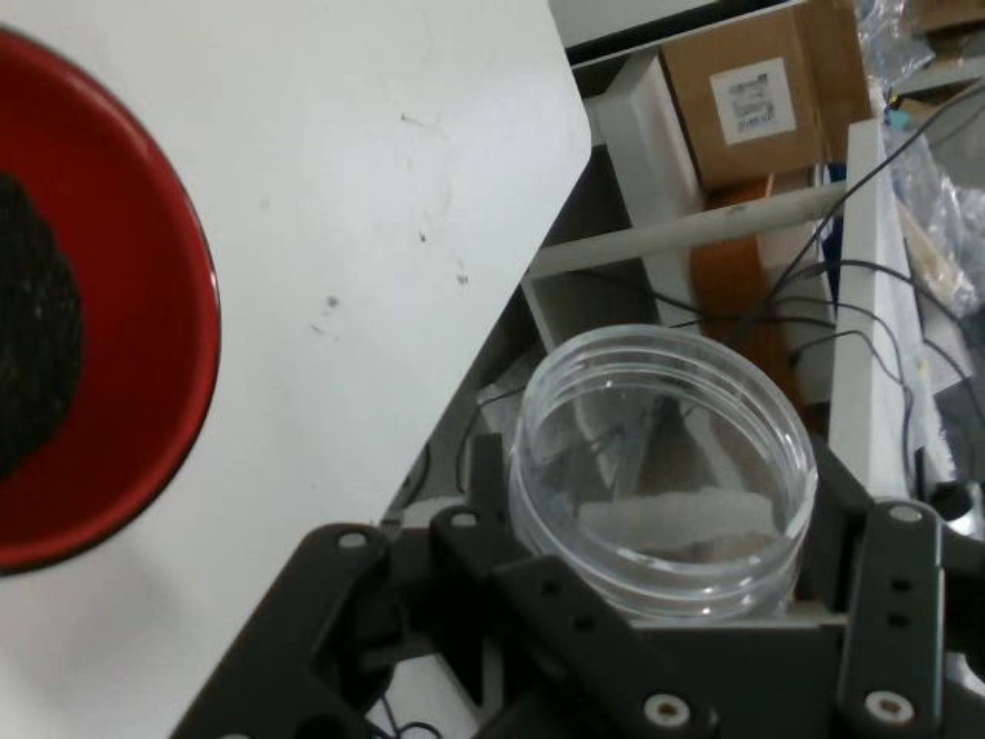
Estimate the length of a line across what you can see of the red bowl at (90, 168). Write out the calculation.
Real size: about 13.4 cm
Opposite edges: (110, 96), (110, 535)
Size in the image = 535 - 96 = 439 px
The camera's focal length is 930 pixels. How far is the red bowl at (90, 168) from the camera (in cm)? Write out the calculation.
Depth = focal length * real size / size in the image = 930 * 13.4 / 439 = 28.4 cm
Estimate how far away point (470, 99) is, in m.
0.62
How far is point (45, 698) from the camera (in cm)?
31.6
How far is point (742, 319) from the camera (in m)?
1.28
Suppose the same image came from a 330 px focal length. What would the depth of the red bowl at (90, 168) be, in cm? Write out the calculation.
Depth = focal length * real size / size in the image = 330 * 13.4 / 439 = 10.1 cm
